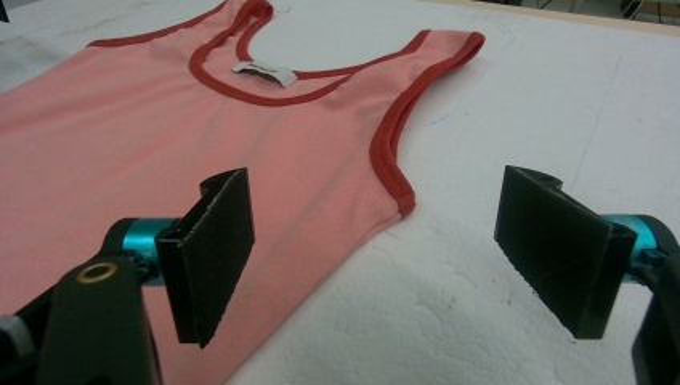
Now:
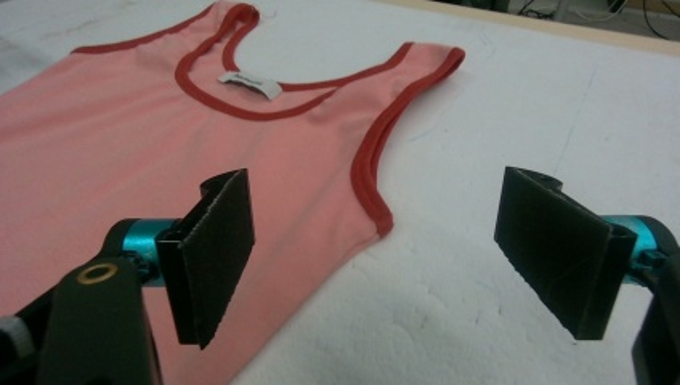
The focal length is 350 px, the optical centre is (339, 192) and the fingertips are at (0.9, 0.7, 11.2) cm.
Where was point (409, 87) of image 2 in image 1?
[428, 70]
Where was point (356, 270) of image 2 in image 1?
[377, 249]
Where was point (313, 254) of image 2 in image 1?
[332, 232]
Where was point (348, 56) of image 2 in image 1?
[364, 46]
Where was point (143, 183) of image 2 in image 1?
[155, 166]
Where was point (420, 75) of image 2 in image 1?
[438, 59]
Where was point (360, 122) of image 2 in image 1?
[377, 105]
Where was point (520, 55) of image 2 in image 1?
[540, 42]
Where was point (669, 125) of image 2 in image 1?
out of view
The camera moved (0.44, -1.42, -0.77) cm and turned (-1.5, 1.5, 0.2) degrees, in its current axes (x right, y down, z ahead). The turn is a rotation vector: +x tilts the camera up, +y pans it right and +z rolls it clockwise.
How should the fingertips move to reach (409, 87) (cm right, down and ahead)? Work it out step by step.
In image 1: (428, 70)
Lens distortion: small
Corrected for the turn = (428, 70) rotated by (1.5, -1.5, -0.2) degrees = (419, 60)
Parallax in y = 60 - 87 = -27 px
Pixels from centre = 60 - 192 = -132 px
Depth = (focal length * move down - pixels from centre * move ahead) / parallax = (350 * (-1.42) - (-132) * (-0.77)) / (-27) = (-497 - 101.64) / (-27) = -598.64 / (-27) = 22.2 cm
Right of the camera = (x - centre x) * depth / focal length = (409 - 339) * 22.2 / 350 = 4.4 cm
Down from the camera = (y - centre y) * depth / focal length = (87 - 192) * 22.2 / 350 = -6.7 cm
From the fingertips = (right, down, depth) - fingertips = (4.4, -6.7, 22.2) - (0.9, 0.7, 11.2) = (3.5, -7.4, 11.0) cm
Between the fingers? no
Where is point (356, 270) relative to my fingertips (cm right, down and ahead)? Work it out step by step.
In image 1: (377, 249)
Lens distortion: small
Corrected for the turn = (377, 249) rotated by (1.5, -1.5, -0.2) degrees = (368, 239)
Parallax in y = 239 - 270 = -31 px
Pixels from centre = 239 - 192 = 47 px
Depth = (focal length * move down - pixels from centre * move ahead) / parallax = (350 * (-1.42) - 47 * (-0.77)) / (-31) = (-497 - (-36.19)) / (-31) = -460.81 / (-31) = 14.9 cm
Right of the camera = (x - centre x) * depth / focal length = (356 - 339) * 14.9 / 350 = 0.7 cm
Down from the camera = (y - centre y) * depth / focal length = (270 - 192) * 14.9 / 350 = 3.3 cm
From the fingertips = (right, down, depth) - fingertips = (0.7, 3.3, 14.9) - (0.9, 0.7, 11.2) = (-0.2, 2.6, 3.7) cm
Between the fingers? no
